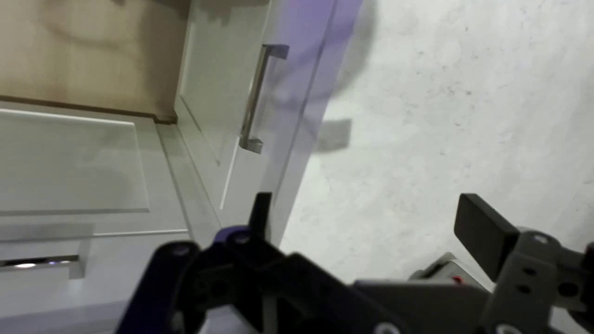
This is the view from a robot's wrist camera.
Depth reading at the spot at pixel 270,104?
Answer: 44.9 cm
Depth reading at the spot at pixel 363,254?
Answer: 45.8 cm
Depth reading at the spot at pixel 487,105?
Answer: 42.4 cm
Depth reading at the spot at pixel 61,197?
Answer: 58.1 cm
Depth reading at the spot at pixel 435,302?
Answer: 8.8 cm
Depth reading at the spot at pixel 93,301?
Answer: 41.6 cm
